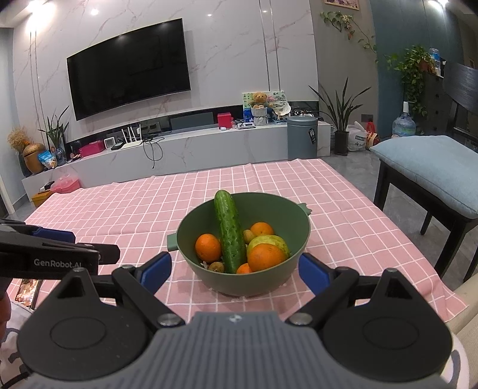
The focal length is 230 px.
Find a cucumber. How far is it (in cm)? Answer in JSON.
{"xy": [233, 245], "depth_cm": 33.8}
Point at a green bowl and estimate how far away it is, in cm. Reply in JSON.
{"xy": [287, 217], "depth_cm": 36.6}
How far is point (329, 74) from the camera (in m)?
1.755
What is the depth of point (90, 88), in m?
1.576
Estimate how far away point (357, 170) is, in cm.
163.8
